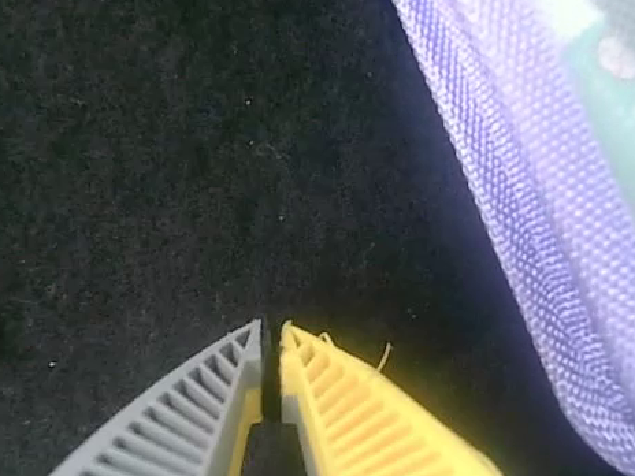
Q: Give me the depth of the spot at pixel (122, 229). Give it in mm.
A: approximately 142 mm
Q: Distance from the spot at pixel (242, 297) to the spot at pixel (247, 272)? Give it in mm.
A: approximately 5 mm
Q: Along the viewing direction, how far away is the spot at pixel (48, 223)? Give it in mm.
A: approximately 144 mm
